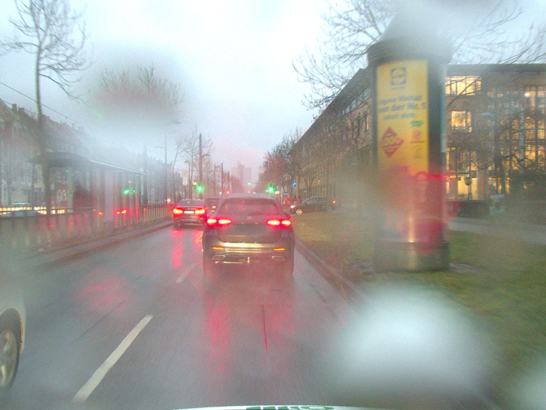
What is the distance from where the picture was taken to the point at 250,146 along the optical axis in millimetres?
10283

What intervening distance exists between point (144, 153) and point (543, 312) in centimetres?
2613

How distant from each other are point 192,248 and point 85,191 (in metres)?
9.69

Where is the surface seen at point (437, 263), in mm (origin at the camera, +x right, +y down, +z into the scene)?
(3202, 1094, 10818)

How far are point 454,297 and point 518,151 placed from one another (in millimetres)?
33832

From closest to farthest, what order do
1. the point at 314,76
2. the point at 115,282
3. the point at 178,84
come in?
the point at 115,282, the point at 314,76, the point at 178,84

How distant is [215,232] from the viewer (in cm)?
1023

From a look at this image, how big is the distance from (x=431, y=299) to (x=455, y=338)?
1.87m

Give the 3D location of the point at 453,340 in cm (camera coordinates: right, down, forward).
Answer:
(172, 123, 530)

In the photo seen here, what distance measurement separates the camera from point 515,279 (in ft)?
29.6

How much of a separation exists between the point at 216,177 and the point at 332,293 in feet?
9.69

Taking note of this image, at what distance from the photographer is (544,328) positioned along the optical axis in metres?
5.62

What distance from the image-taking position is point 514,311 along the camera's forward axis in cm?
651

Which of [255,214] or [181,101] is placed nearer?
[255,214]

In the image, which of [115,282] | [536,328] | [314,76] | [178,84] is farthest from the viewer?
[178,84]

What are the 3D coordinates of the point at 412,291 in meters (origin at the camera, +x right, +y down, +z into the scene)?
(2.05, 1.21, 8.13)

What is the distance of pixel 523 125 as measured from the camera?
35752 millimetres

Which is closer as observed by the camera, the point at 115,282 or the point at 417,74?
the point at 115,282

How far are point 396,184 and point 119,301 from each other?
18.9ft

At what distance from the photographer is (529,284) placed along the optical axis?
8.46 metres

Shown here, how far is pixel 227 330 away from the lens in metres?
10.1

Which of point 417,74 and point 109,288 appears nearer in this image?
point 109,288

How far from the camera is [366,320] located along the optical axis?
726 cm
